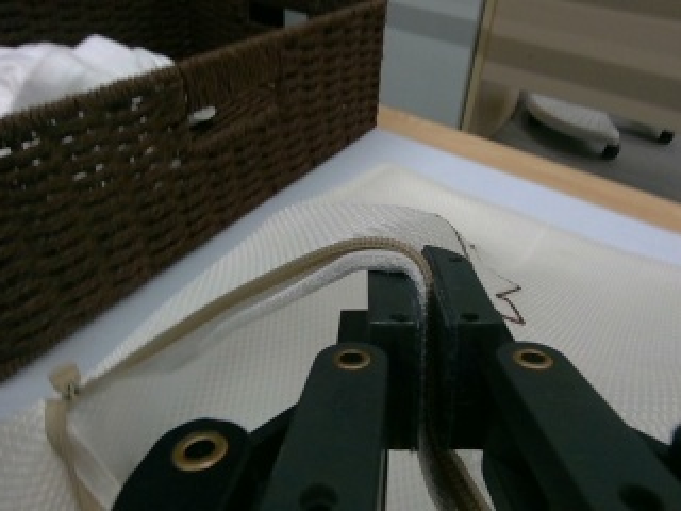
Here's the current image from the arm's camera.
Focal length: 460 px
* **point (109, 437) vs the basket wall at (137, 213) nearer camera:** point (109, 437)
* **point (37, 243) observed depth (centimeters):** 23.0
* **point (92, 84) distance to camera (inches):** 10.8
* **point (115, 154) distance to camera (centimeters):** 24.5
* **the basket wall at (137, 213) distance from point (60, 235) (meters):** 0.042
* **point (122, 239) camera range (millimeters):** 267
